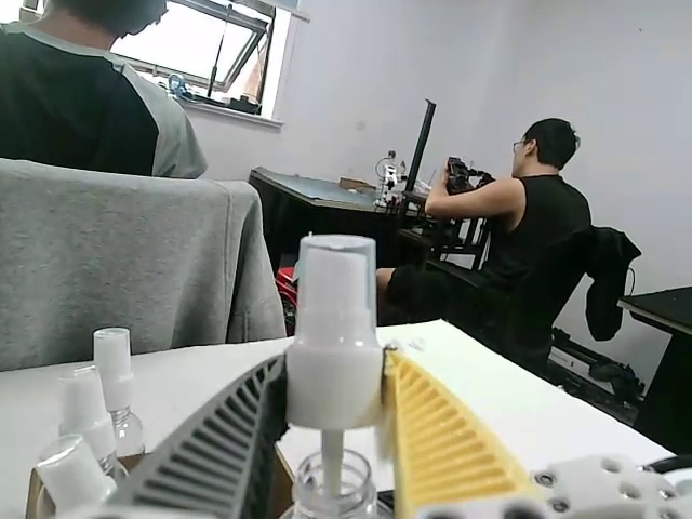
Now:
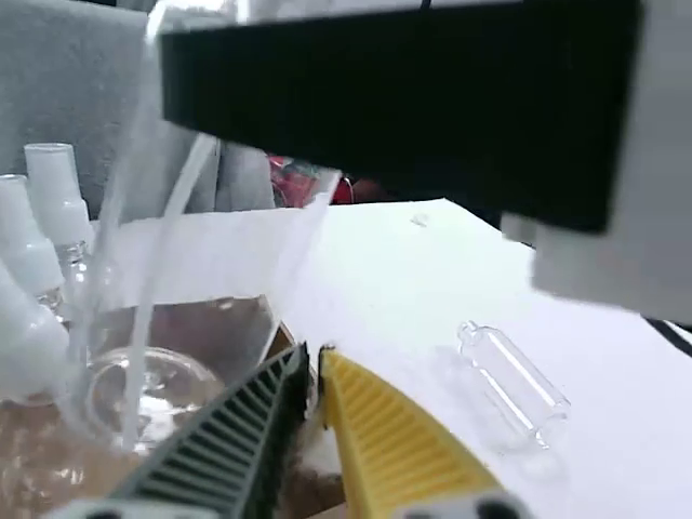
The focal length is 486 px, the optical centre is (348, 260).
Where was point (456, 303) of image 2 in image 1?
hidden
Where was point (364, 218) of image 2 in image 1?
hidden
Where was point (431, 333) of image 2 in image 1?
hidden
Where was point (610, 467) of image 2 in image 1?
out of view
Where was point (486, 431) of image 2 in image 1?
out of view
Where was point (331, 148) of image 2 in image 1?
moved
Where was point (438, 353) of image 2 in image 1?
hidden
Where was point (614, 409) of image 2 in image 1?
out of view
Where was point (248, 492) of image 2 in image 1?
on the gripper
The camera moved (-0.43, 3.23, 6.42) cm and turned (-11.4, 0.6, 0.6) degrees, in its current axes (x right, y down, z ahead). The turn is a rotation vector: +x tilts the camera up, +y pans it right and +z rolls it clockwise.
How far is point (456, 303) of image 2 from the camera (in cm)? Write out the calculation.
Same point in image 1: hidden, so can't triangulate
Depth by eye ≈ 51.2 cm
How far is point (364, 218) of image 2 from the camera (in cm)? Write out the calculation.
Same point in image 1: hidden, so can't triangulate
Depth by eye ≈ 68.7 cm
